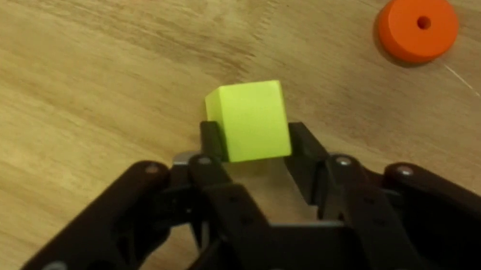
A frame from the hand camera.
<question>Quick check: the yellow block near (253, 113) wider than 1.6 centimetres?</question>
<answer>yes</answer>
